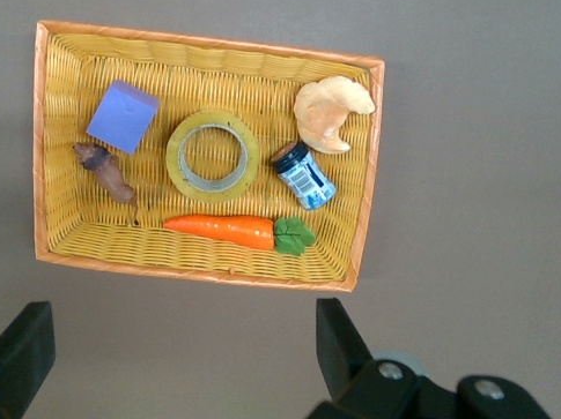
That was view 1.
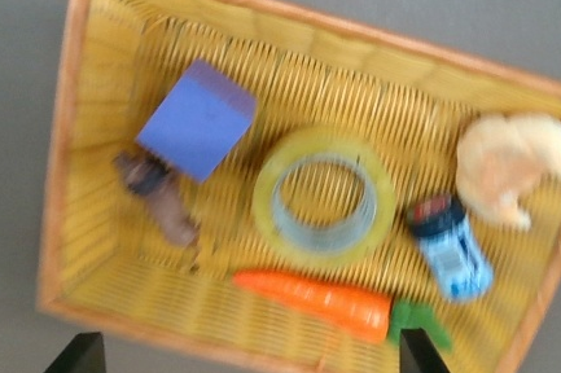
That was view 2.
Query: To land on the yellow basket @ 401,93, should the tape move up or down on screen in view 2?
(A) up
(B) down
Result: A
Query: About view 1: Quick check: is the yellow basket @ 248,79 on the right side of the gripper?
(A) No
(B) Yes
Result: B
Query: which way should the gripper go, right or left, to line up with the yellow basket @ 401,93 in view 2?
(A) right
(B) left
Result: A
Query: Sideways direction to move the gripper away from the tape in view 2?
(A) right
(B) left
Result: B
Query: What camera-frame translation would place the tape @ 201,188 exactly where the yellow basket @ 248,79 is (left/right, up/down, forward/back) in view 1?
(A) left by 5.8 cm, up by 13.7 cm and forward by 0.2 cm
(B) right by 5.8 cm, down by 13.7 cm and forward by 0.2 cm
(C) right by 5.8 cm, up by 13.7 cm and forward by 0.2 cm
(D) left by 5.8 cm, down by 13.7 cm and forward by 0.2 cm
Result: C
